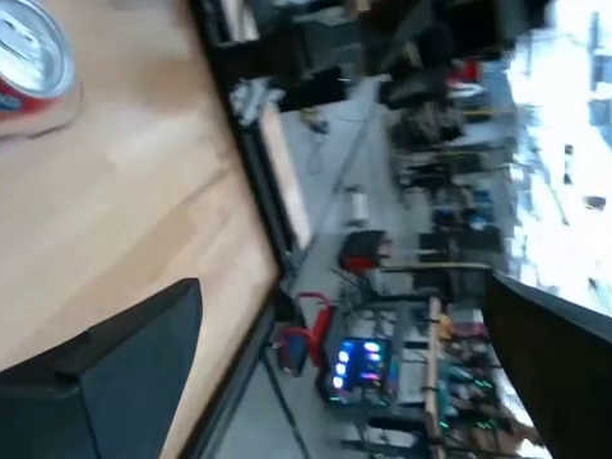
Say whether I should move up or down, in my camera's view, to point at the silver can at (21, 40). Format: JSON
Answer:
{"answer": "up"}
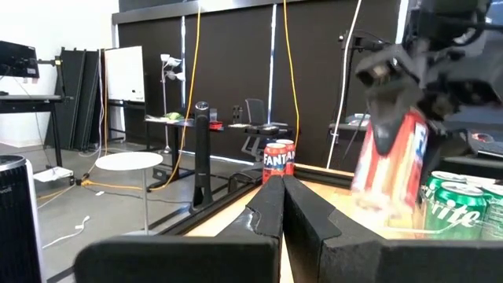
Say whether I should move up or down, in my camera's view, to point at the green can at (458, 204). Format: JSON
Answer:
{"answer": "down"}
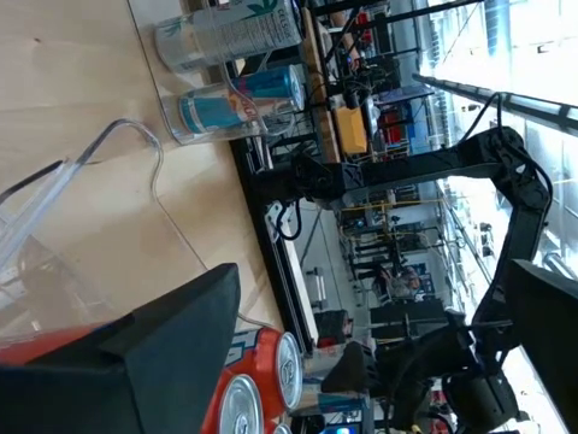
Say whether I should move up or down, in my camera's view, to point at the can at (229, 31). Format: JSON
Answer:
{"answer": "up"}
